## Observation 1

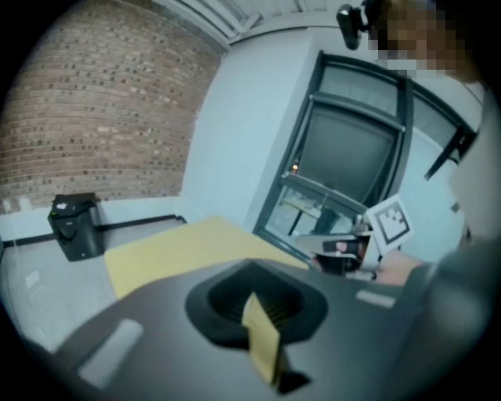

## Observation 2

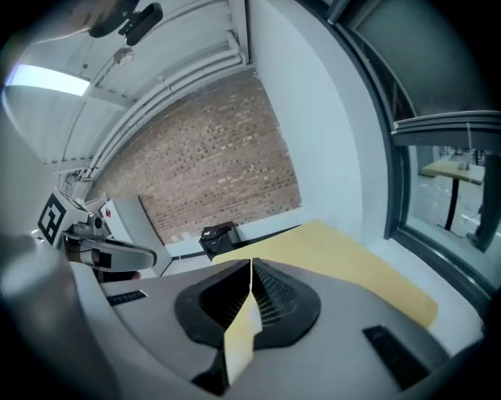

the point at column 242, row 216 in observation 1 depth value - 97 centimeters
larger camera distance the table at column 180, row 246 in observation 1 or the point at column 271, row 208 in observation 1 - The point at column 271, row 208 in observation 1
